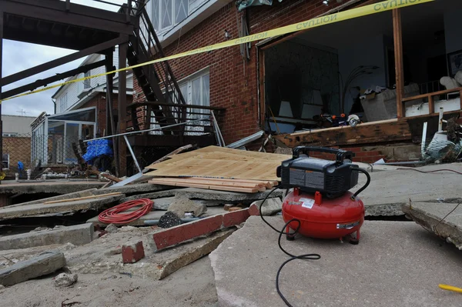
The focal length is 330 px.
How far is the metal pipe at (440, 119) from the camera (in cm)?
491.4
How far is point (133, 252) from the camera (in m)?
2.52
